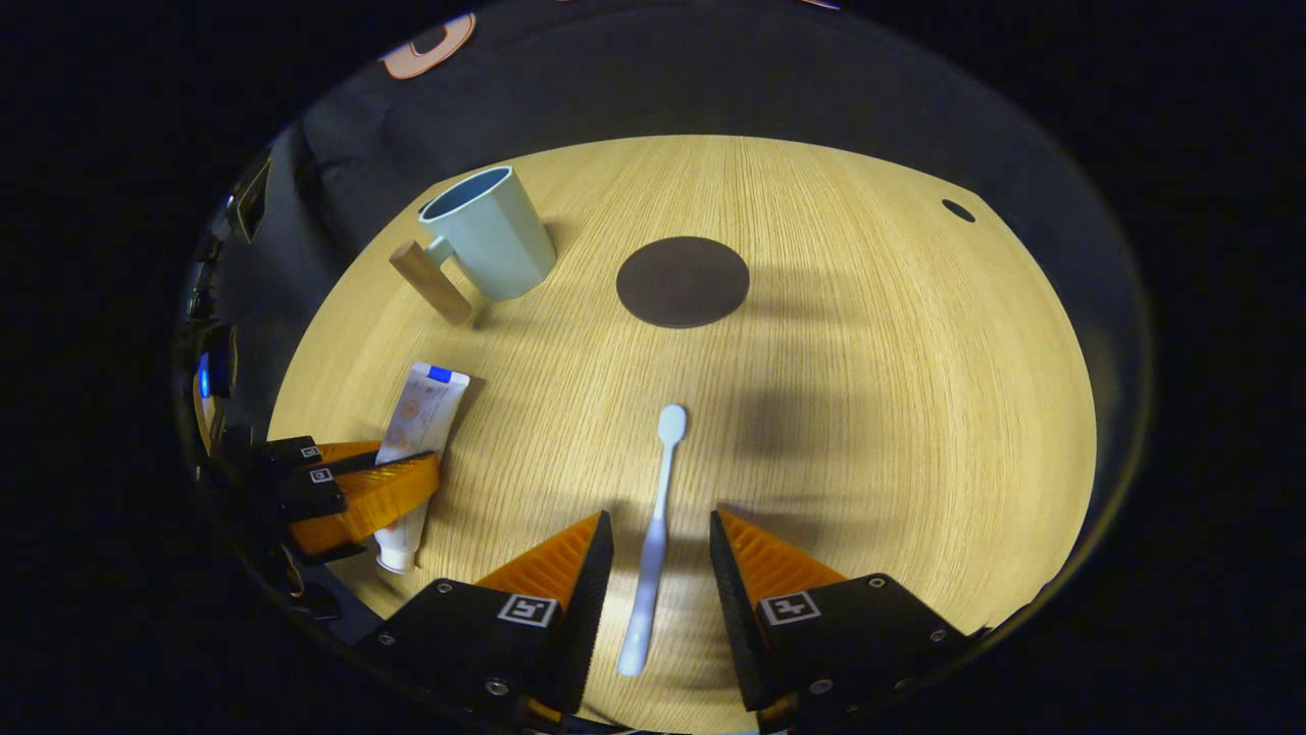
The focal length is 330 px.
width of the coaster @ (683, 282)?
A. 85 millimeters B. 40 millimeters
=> A. 85 millimeters
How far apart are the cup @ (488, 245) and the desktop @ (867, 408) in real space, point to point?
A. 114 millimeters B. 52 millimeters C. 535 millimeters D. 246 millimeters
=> D. 246 millimeters
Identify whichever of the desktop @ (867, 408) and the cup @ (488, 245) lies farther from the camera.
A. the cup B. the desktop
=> A. the cup
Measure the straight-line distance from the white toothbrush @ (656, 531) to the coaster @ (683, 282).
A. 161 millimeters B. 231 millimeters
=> A. 161 millimeters
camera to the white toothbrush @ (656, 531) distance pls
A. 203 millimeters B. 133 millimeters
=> B. 133 millimeters
